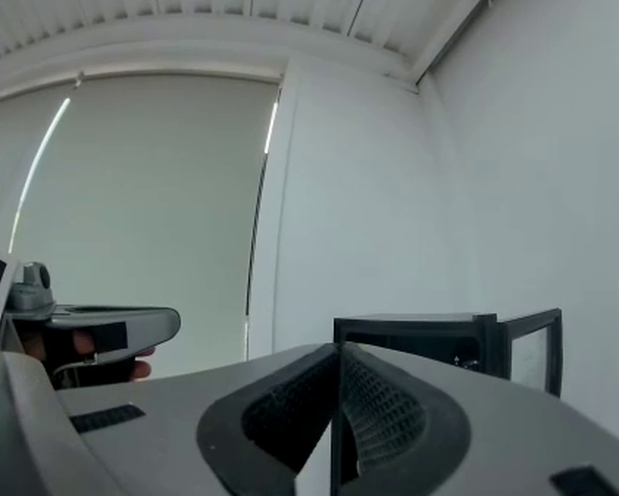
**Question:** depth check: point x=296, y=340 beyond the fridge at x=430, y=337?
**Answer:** Yes

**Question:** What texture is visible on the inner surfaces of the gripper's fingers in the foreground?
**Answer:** A mesh-like grid texture

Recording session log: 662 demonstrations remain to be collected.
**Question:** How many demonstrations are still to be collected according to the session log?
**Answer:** 662 demonstrations

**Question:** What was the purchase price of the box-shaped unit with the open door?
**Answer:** The price of the unit cannot be determined from the photo.

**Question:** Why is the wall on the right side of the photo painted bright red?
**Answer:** The wall on the right is not red; it is a plain, whitish colour.

